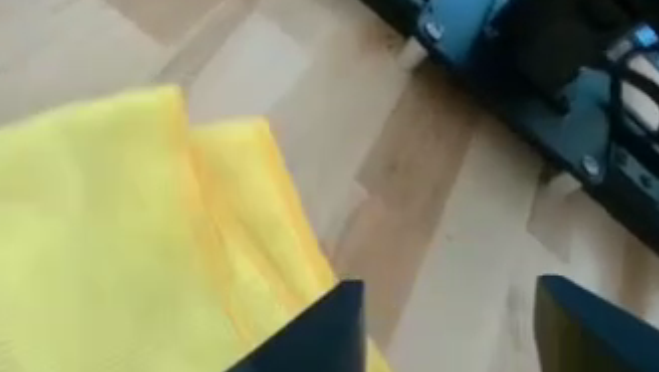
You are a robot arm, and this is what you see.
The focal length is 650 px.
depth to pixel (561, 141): 32.2 cm
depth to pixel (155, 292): 19.6 cm
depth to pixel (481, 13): 34.2 cm
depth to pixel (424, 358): 24.5 cm
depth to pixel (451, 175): 30.4 cm
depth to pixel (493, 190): 31.5 cm
